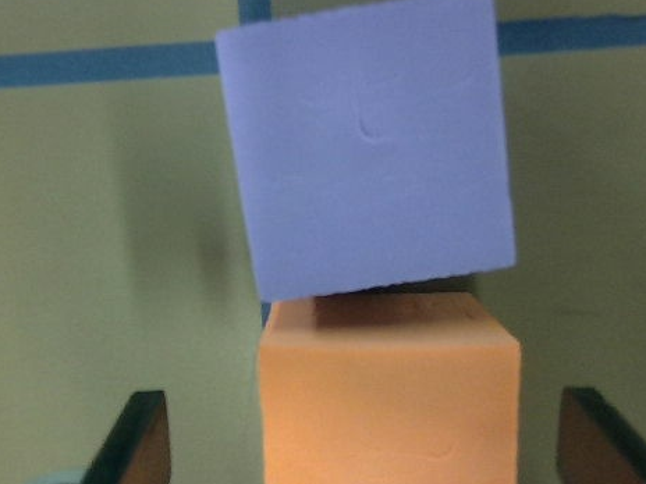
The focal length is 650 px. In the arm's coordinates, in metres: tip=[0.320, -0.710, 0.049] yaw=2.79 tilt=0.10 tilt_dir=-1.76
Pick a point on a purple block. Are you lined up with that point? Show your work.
Purple block: at (365, 109)
Going straight down, the gripper lands at: (363, 404)
Error right in the picture ≈ 0.000 m
Error up in the picture ≈ 0.069 m
Picture right, in the arm's axes = (cos(yaw), sin(yaw)) = (cos(2.79), sin(2.79)) = (-0.939, 0.344)
Picture up, in the arm's axes = (-sin(yaw), cos(yaw)) = (-0.344, -0.939)
Move = error right × picture right + error up × picture up = 0.000 × (-0.939, 0.344) + 0.069 × (-0.344, -0.939) = (-0.024, -0.065) m
Goal = tip + move = (0.320, -0.710) + (-0.024, -0.065) = (0.296, -0.775) m
Length of the move = √((-0.024)² + (-0.065)²) = 0.069 m
Lined up (within 0.02 m)? 0.069 ≥ 0.02, so no
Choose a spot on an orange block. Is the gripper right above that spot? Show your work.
Orange block: at (390, 391)
Going straight down, the gripper lands at: (363, 404)
Error right in the picture ≈ 0.006 m
Error up in the picture ≈ 0.007 m
Picture right, in the arm's axes = (cos(yaw), sin(yaw)) = (cos(2.79), sin(2.79)) = (-0.939, 0.344)
Picture up, in the arm's axes = (-sin(yaw), cos(yaw)) = (-0.344, -0.939)
Move = error right × picture right + error up × picture up = 0.006 × (-0.939, 0.344) + 0.007 × (-0.344, -0.939) = (-0.008, -0.005) m
Goal = tip + move = (0.320, -0.710) + (-0.008, -0.005) = (0.312, -0.715) m
Length of the move = √((-0.008)² + (-0.005)²) = 0.009 m
Lined up (within 0.02 m)? 0.009 < 0.02, so yes
